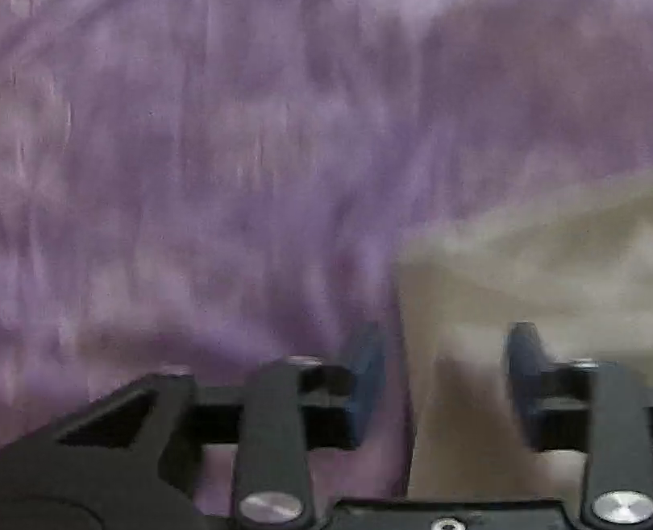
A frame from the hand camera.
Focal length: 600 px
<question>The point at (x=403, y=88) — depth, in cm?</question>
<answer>Close to 35.6cm.</answer>
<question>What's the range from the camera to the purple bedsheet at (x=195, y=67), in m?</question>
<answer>Around 0.373m.</answer>
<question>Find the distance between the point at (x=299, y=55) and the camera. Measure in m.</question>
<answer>Somewhere near 0.375m.</answer>
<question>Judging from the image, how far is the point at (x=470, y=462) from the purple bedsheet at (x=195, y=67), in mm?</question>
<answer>It comes to 290mm.</answer>
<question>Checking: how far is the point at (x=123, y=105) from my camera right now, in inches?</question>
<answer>14.0in from the camera.</answer>
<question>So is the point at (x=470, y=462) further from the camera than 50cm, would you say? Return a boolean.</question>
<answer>False</answer>
